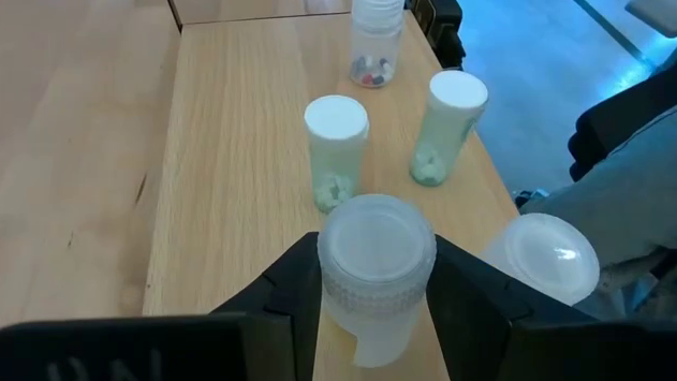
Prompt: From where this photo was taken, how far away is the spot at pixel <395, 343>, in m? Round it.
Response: About 0.12 m

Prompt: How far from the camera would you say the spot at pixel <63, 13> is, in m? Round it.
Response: About 0.37 m

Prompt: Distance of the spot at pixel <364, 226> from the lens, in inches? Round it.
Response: About 4 in

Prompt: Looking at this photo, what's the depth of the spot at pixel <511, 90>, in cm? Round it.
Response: About 149 cm

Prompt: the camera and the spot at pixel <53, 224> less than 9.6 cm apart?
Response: No

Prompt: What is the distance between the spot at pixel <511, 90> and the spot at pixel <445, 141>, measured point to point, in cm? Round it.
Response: About 155 cm

